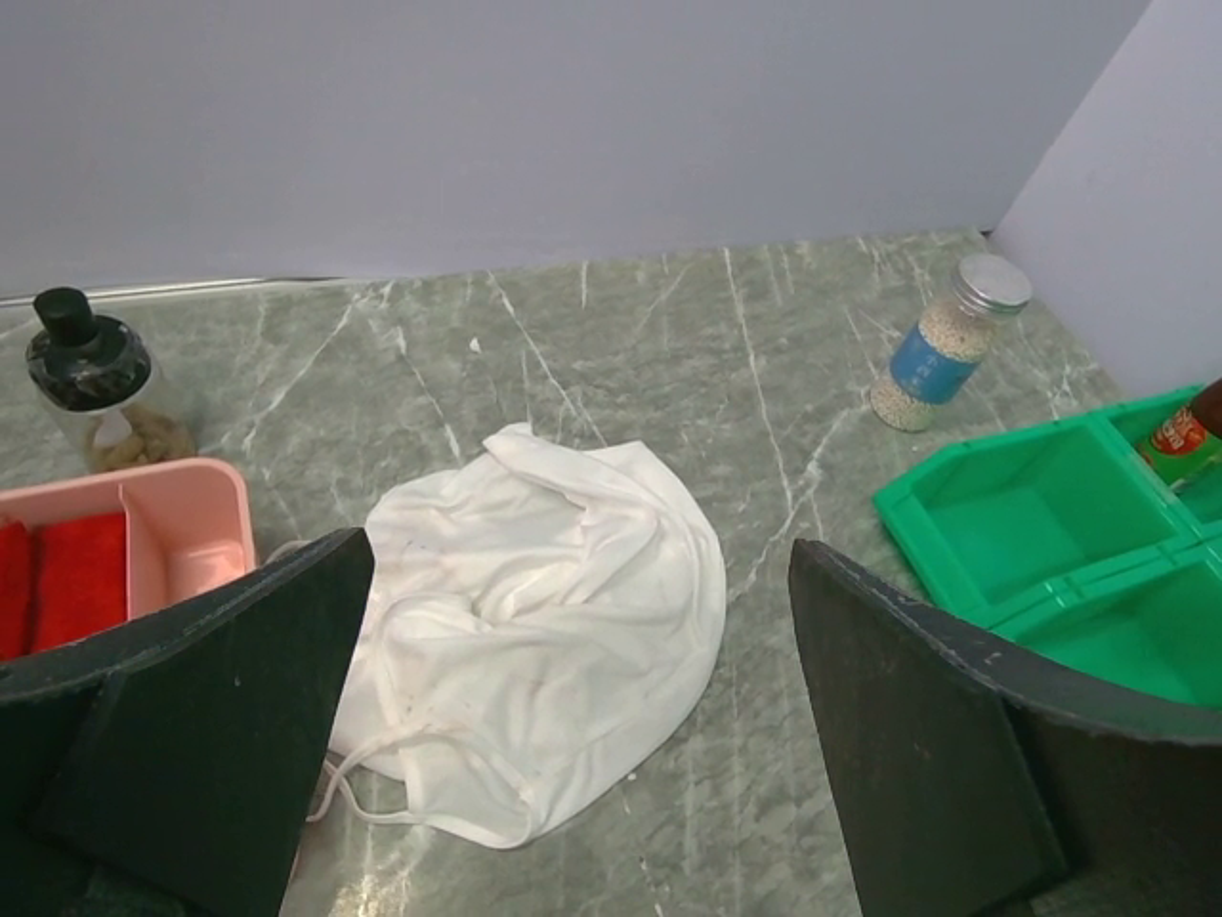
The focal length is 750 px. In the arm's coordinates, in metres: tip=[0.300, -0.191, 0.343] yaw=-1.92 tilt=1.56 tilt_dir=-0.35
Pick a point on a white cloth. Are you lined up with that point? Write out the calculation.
White cloth: at (541, 635)
Spot straight below the gripper: (490, 867)
Offset right in the picture ≈ 0.015 m
Offset up in the picture ≈ 0.119 m
Picture right, in the arm's axes = (cos(yaw), sin(yaw)) = (cos(-1.92), sin(-1.92)) = (-0.342, -0.940)
Picture up, in the arm's axes = (-sin(yaw), cos(yaw)) = (0.940, -0.342)
Move = offset right × picture right + offset up × picture up = 0.015 × (-0.342, -0.940) + 0.119 × (0.940, -0.342) = (0.107, -0.055) m
Target = tip + move = (0.300, -0.191) + (0.107, -0.055) = (0.407, -0.246) m
Length of the move = √(0.107² + (-0.055)²) = 0.120 m
Lined up (within 0.02 m)? 0.120 ≥ 0.02, so no
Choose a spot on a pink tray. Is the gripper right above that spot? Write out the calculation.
Pink tray: at (184, 507)
Spot straight below the gripper: (490, 867)
Offset right in the picture ≈ -0.203 m
Offset up in the picture ≈ 0.171 m
Picture right, in the arm's axes = (cos(yaw), sin(yaw)) = (cos(-1.92), sin(-1.92)) = (-0.342, -0.940)
Picture up, in the arm's axes = (-sin(yaw), cos(yaw)) = (0.940, -0.342)
Move = offset right × picture right + offset up × picture up = -0.203 × (-0.342, -0.940) + 0.171 × (0.940, -0.342) = (0.230, 0.132) m
Target = tip + move = (0.300, -0.191) + (0.230, 0.132) = (0.530, -0.059) m
Length of the move = √(0.230² + 0.132²) = 0.265 m
Lined up (within 0.02 m)? 0.265 ≥ 0.02, so no
